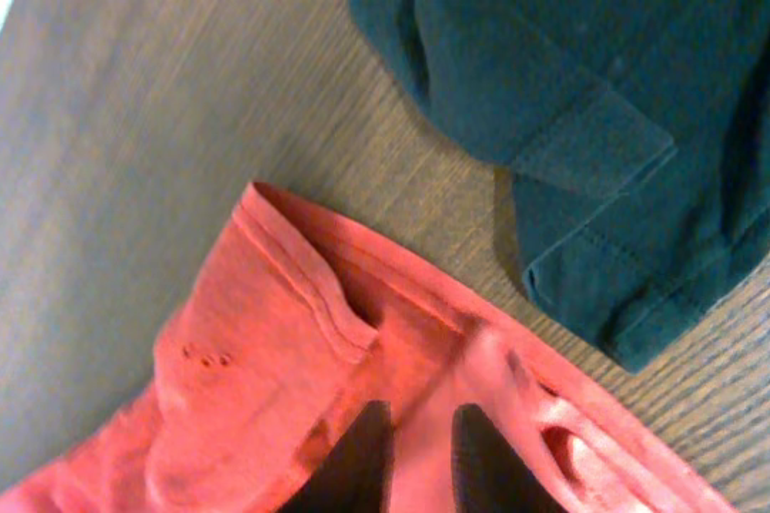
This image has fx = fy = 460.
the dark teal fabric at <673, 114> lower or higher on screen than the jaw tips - Higher.
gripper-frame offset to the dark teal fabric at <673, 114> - Right: 67 mm; up: 54 mm; forward: 56 mm.
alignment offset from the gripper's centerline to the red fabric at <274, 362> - Left: 52 mm; down: 31 mm.
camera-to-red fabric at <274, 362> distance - 163 mm.
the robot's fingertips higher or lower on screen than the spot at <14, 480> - Higher.
